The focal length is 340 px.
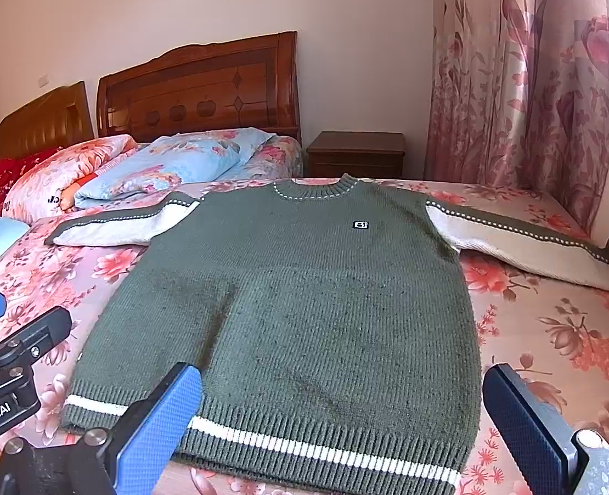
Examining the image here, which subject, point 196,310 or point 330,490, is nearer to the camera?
point 330,490

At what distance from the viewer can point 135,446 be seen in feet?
0.217

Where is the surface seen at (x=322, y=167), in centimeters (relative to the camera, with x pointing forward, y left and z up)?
(165.7, -8.7, 40.1)

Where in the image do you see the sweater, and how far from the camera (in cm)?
[300,316], 33.1 cm

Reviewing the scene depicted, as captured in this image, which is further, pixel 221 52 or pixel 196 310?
pixel 221 52

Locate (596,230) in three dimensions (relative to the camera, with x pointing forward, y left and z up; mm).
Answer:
(405, -477, 36)

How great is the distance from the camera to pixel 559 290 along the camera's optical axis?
33.1 centimetres

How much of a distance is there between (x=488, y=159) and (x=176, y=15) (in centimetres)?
207.4

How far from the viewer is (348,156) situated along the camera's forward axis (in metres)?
1.601

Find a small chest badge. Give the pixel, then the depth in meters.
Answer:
[361,225], 0.474 meters

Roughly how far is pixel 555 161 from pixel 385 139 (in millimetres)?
1240

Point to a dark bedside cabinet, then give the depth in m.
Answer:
(355, 154), 1.587 m

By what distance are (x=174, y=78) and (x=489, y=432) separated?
2238mm

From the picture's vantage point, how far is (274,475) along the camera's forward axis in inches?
7.77

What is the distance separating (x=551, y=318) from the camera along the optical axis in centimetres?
29.6

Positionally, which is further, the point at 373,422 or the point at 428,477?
the point at 373,422

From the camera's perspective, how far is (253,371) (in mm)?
279

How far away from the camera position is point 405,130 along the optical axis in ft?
5.854

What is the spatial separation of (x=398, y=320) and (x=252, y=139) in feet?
4.792

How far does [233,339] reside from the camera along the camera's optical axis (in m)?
0.302
